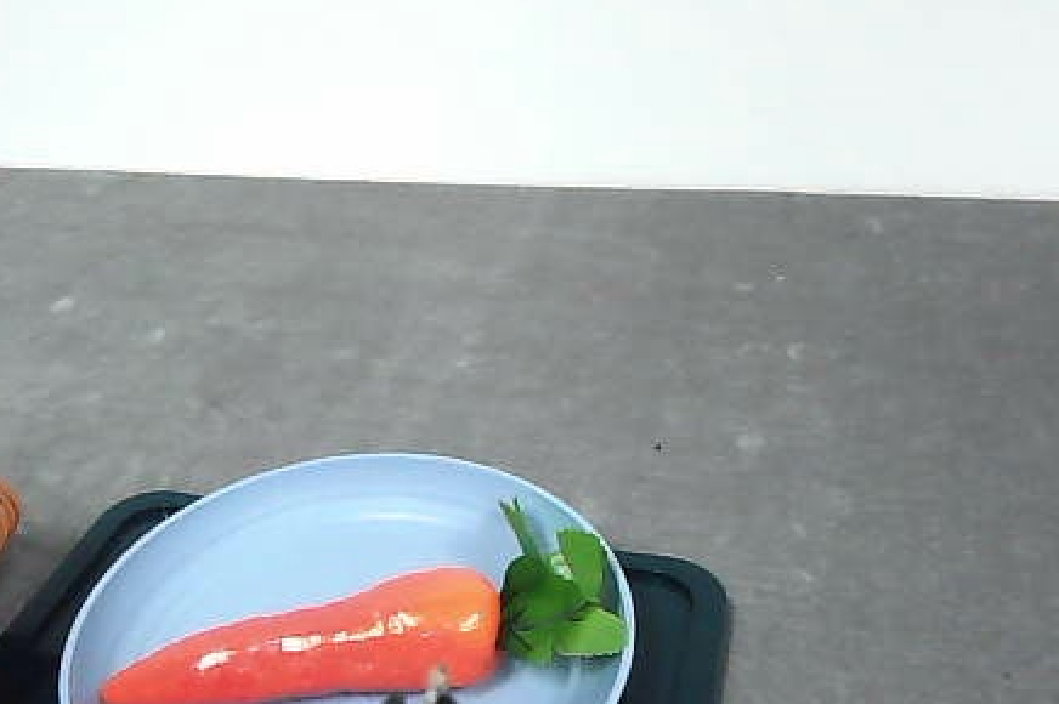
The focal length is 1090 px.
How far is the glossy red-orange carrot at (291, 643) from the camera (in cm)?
37.4
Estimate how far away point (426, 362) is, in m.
0.578
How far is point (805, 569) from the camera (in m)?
0.429
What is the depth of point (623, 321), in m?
0.594
